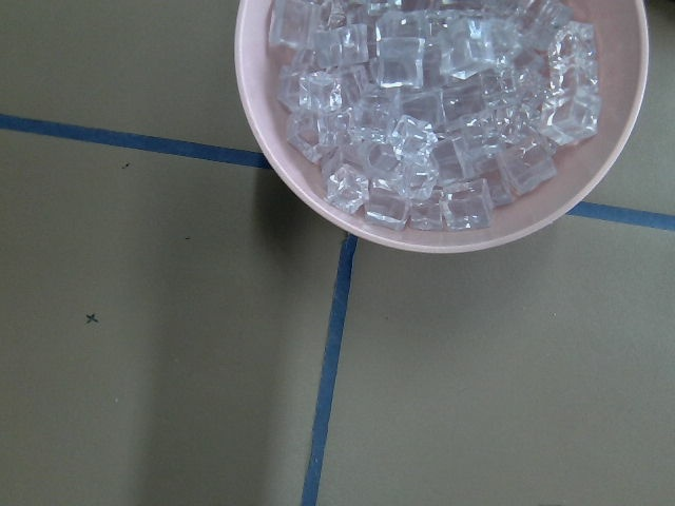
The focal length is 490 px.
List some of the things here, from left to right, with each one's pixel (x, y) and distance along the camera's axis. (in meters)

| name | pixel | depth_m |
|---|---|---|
| clear plastic cube | [294, 22] | 0.277 |
| clear plastic cube | [302, 124] | 0.285 |
| clear plastic cube | [320, 92] | 0.281 |
| clear plastic cube | [346, 45] | 0.279 |
| clear plastic cube | [347, 190] | 0.281 |
| clear plastic cube | [377, 112] | 0.278 |
| clear plastic cube | [385, 207] | 0.282 |
| clear plastic cube | [392, 23] | 0.278 |
| clear plastic cube | [399, 60] | 0.274 |
| clear plastic cube | [411, 138] | 0.278 |
| clear plastic cube | [420, 179] | 0.281 |
| clear plastic cube | [425, 215] | 0.284 |
| clear plastic cube | [426, 105] | 0.276 |
| clear plastic cube | [444, 154] | 0.280 |
| clear plastic cube | [461, 98] | 0.277 |
| clear plastic cube | [465, 206] | 0.283 |
| clear plastic cube | [467, 42] | 0.267 |
| clear plastic cube | [524, 166] | 0.280 |
| clear plastic cube | [564, 120] | 0.275 |
| pink bowl | [621, 32] | 0.258 |

